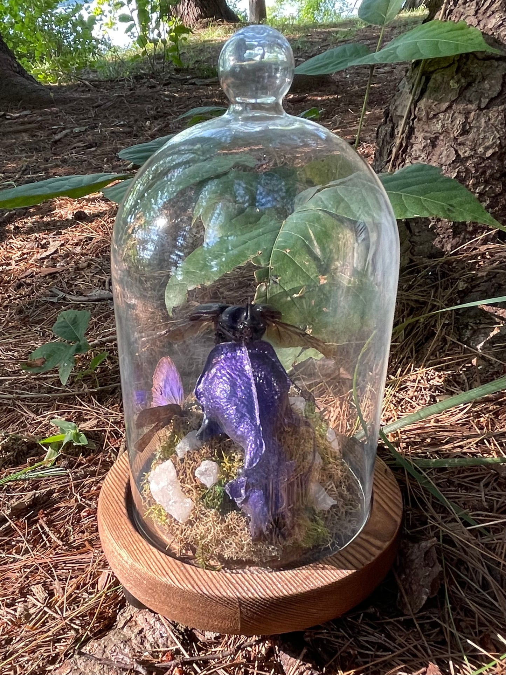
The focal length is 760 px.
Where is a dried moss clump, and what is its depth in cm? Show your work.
Pixel: (230, 523)
Edges: (146, 507), (360, 495)
Apparent span = √((360 − 146)² + (507 − 495)²) = 214 px
Physical span ≈ 9.0 cm
Depth = focal length × physical span ÷ apparent span = 760 × 9.0 ÷ 214 = 32.0 cm
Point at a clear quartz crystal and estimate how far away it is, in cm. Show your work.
Pixel: (169, 491)
Edges: (156, 466), (184, 521)
Apparent span = √((184 − 156)² + (521 − 466)²) = 62 px
Physical span ≈ 2.6 cm
Depth = focal length × physical span ÷ apparent span = 760 × 2.6 ÷ 62 = 31.9 cm
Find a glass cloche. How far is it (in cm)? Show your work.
Pixel: (254, 325)
Edges: (249, 564), (262, 26)
Apparent span = √((262 − 249)² + (564 − 26)²) = 538 px
Physical span ≈ 22.8 cm
Depth = focal length × physical span ÷ apparent span = 760 × 22.8 ÷ 538 = 32.2 cm
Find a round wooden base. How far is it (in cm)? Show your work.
Pixel: (254, 585)
Edges: (111, 566), (386, 572)
Apparent span = √((386 − 111)² + (572 − 566)²) = 275 px
Physical span ≈ 10.9 cm
Depth = focal length × physical span ÷ apparent span = 760 × 10.9 ÷ 275 = 30.1 cm
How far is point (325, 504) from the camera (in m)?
0.328
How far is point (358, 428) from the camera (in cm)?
36.7
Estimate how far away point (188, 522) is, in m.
0.318
